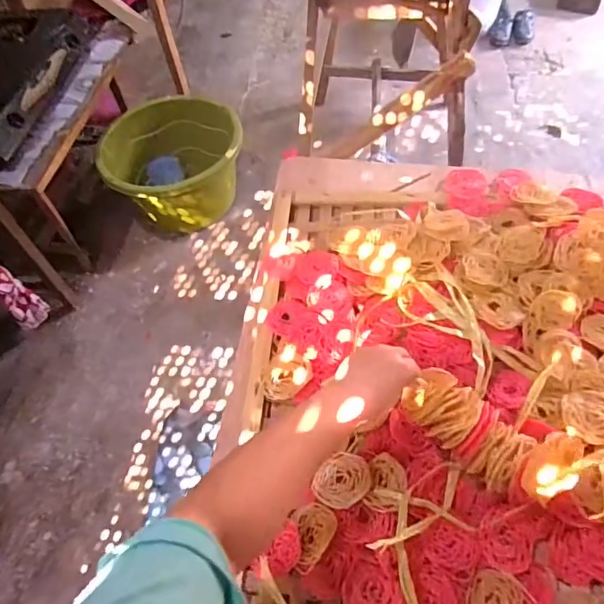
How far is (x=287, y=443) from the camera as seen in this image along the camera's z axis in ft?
1.440

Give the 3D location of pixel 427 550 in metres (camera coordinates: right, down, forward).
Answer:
(0.132, 0.262, 0.524)

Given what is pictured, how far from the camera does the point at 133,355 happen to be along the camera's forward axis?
1620 millimetres

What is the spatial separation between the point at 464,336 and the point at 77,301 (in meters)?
1.512

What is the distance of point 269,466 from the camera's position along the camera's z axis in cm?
42.1

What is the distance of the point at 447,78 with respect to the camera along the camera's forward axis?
1109mm

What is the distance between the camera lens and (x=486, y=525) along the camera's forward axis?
53.6 centimetres

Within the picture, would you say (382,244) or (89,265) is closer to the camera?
(382,244)

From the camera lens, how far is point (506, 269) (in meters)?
0.693

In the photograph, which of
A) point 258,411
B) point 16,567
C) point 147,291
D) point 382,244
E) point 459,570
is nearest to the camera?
point 459,570

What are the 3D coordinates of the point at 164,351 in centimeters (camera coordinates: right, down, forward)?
(-44.2, 15.9, 159.9)

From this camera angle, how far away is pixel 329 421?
47.1 centimetres

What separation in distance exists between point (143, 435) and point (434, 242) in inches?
42.33

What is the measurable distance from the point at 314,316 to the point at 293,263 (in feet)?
0.355

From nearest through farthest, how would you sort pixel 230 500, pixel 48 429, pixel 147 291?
pixel 230 500 → pixel 48 429 → pixel 147 291

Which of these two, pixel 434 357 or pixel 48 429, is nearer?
pixel 434 357

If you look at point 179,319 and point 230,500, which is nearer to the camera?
point 230,500

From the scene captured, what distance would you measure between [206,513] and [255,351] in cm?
31.7

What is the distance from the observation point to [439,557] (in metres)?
0.522

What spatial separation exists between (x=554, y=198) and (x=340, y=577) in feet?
2.005

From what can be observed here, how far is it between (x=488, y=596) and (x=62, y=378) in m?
1.498

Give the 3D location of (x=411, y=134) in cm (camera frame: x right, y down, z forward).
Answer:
(46.7, -71.5, 211.3)

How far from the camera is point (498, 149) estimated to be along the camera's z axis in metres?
2.012
